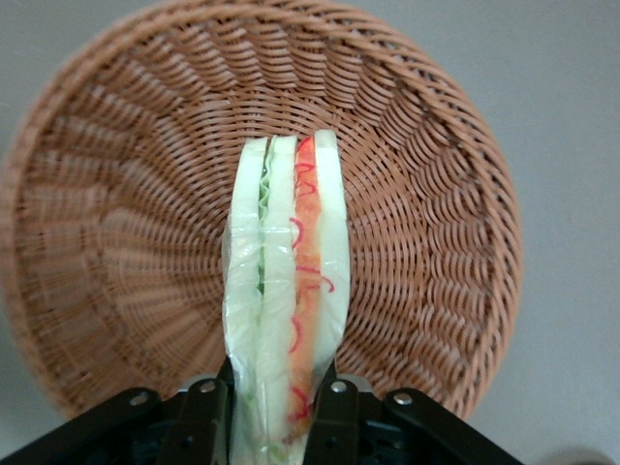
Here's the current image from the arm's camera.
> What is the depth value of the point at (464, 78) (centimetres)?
24.1 centimetres
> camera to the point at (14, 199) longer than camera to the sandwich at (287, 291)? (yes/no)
Yes
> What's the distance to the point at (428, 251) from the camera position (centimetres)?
24.4 centimetres
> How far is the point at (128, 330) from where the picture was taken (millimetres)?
258 millimetres
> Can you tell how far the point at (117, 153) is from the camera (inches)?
9.4 inches
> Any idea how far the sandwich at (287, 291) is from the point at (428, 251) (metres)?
0.133 metres
